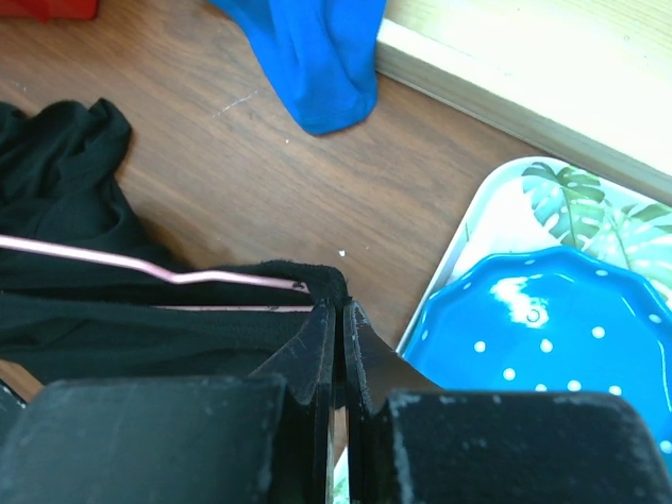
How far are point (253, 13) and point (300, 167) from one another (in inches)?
4.89

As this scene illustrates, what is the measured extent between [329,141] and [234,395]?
0.327 m

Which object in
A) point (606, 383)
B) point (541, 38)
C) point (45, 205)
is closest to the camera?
point (606, 383)

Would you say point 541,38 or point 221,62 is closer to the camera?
point 541,38

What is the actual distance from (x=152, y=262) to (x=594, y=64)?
367 mm

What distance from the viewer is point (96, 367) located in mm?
341

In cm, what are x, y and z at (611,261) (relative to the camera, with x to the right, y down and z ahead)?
(20.0, 0.6, 29.6)

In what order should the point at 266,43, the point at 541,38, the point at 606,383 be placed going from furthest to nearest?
the point at 266,43, the point at 541,38, the point at 606,383

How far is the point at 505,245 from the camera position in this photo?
308 millimetres

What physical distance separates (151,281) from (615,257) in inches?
12.98

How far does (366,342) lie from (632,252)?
28.5 centimetres

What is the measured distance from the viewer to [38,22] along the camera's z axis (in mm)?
400

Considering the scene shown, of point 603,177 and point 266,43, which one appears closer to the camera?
point 603,177

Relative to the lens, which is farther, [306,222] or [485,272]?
[306,222]

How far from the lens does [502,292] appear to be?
0.976ft

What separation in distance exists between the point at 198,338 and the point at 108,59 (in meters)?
0.274

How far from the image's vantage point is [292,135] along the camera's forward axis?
0.350 metres

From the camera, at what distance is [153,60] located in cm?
37.7

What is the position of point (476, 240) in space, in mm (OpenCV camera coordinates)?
(105, -8, 309)

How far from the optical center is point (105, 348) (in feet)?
1.077

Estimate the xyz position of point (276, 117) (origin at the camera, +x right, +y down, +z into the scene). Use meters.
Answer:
(-0.050, -0.113, 0.353)

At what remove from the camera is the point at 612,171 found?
0.283 meters

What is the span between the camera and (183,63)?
0.371 metres
